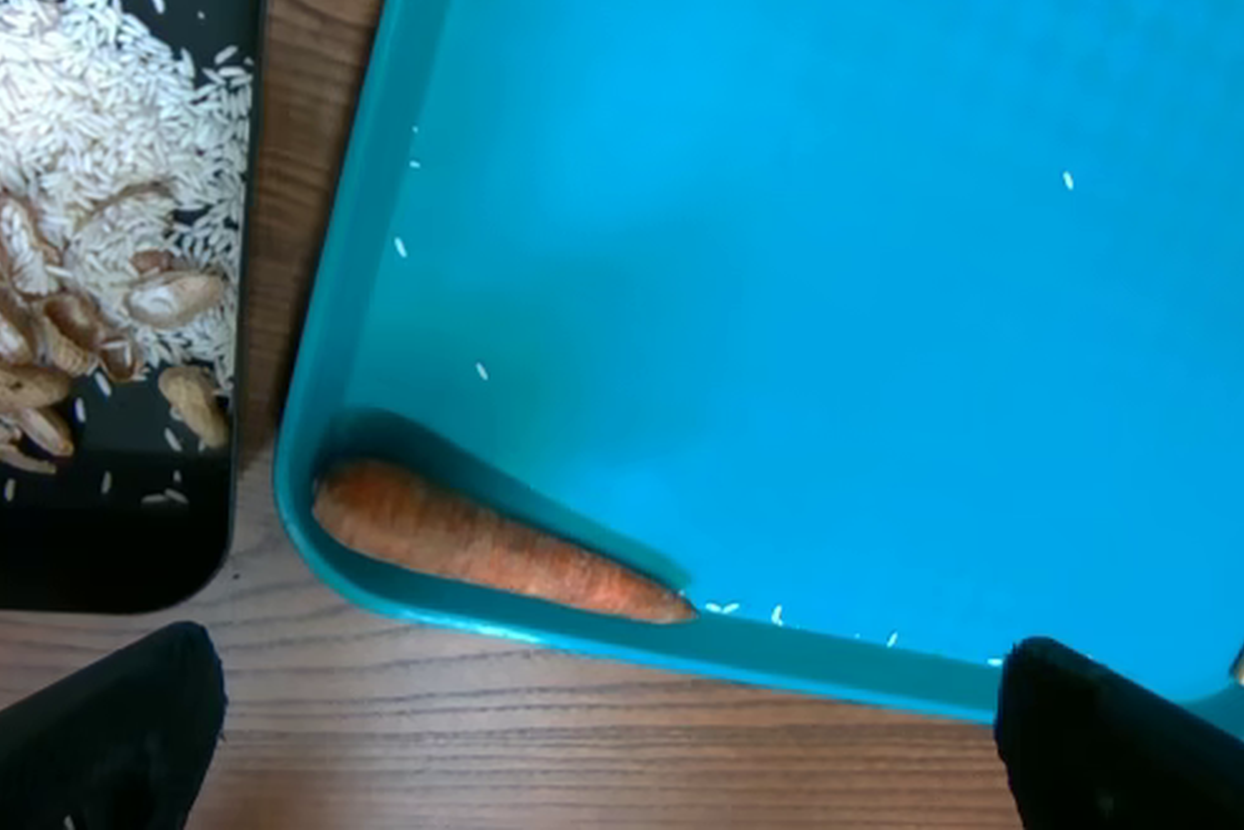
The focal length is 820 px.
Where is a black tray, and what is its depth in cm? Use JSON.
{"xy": [36, 564], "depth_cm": 21.5}
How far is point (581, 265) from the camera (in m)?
0.243
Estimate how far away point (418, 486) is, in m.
0.235
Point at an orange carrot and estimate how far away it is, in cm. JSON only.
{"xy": [498, 544], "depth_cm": 24.0}
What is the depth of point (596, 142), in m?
0.234
